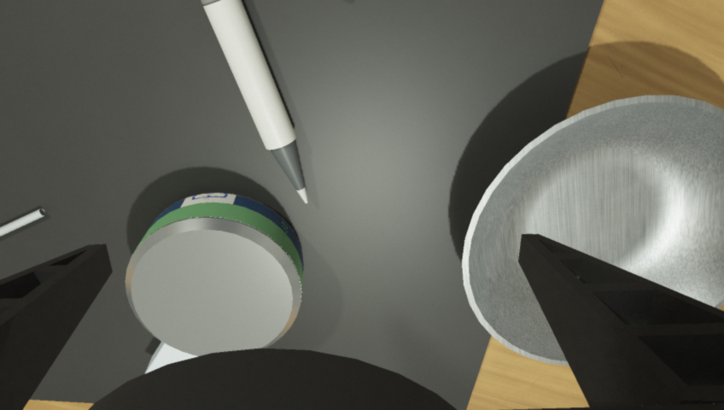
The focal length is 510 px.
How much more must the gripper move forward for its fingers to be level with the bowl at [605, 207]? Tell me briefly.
0.132 meters in the pointing direction.

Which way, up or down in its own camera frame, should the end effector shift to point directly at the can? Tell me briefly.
Down.

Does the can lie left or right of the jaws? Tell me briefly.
Left, I think.

